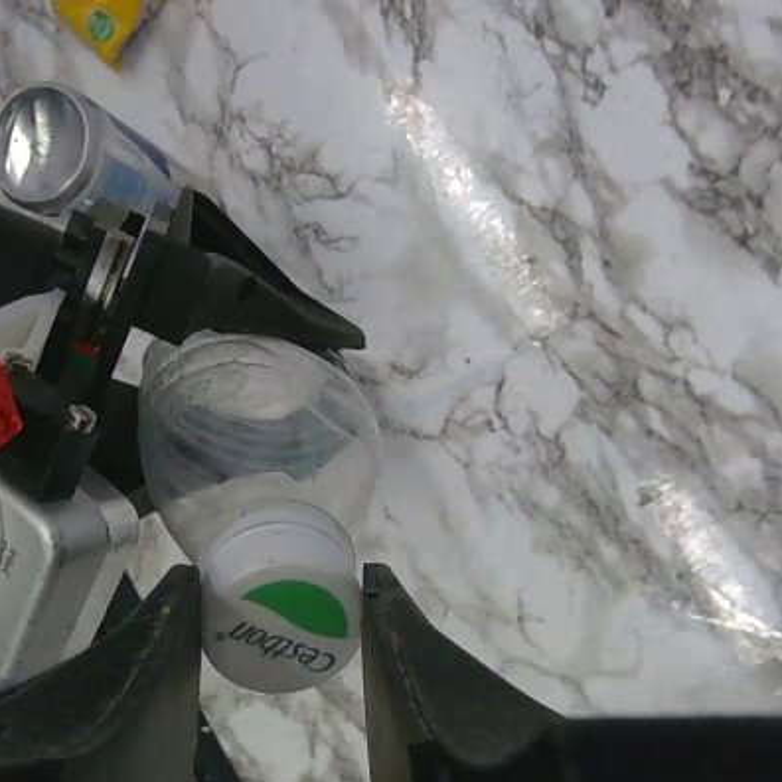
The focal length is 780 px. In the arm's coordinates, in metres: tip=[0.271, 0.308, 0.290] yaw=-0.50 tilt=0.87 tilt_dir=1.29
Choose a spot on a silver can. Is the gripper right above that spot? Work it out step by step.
Silver can: pixel (66, 145)
Where the gripper would land: (435, 498)
Gap right in the image ≈ -0.129 m
Gap up in the image ≈ 0.148 m
Image right, in the arm's axes = (cos(yaw), sin(yaw)) = (cos(-0.50), sin(-0.50)) = (0.878, -0.479)
Image up, in the arm's axes = (-sin(yaw), cos(yaw)) = (0.479, 0.878)
Move = gap right × image right + gap up × image up = -0.129 × (0.878, -0.479) + 0.148 × (0.479, 0.878) = (-0.042, 0.192) m
Goal = tip + move = (0.271, 0.308) + (-0.042, 0.192) = (0.229, 0.500) m
Distance to move = √((-0.042)² + 0.192²) = 0.197 m
Lined up (within 0.02 m)? 0.197 ≥ 0.02, so no
